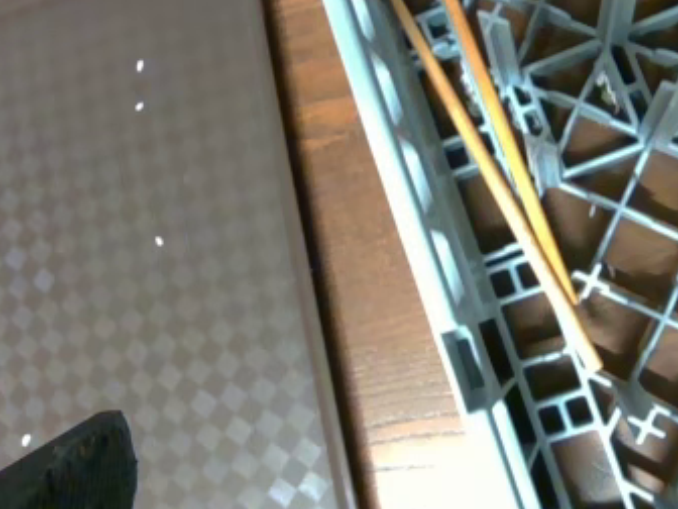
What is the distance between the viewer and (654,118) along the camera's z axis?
27.4 centimetres

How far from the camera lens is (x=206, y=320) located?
0.374 metres

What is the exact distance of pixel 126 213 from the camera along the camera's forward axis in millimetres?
396

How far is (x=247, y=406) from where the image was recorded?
0.362m

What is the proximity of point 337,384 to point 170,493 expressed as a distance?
0.111 m

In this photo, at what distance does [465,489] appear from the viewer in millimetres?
324

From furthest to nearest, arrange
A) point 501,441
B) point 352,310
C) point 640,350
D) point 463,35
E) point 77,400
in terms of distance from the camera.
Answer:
point 77,400
point 352,310
point 463,35
point 640,350
point 501,441

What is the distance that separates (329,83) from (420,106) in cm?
7.3

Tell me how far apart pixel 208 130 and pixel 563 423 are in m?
0.246

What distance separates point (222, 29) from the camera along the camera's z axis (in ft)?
1.253

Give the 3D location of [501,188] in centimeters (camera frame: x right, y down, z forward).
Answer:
(7.6, -3.1, 29.8)

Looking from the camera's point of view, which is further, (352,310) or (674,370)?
(352,310)

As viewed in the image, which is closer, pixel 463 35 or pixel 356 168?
pixel 463 35

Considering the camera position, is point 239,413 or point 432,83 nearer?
point 432,83

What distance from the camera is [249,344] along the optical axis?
1.195 ft

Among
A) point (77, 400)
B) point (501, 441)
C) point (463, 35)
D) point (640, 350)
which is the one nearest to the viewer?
point (501, 441)

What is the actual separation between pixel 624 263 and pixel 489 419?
123 mm

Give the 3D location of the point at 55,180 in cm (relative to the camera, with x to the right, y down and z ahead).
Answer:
(-16.5, -4.4, 41.4)

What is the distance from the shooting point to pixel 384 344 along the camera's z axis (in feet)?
1.123

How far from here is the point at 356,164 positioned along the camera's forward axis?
353 millimetres

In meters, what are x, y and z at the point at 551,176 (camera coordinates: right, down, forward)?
(0.100, -0.036, 0.295)

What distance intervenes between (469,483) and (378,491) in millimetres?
47

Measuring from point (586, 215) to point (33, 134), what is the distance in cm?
32.9
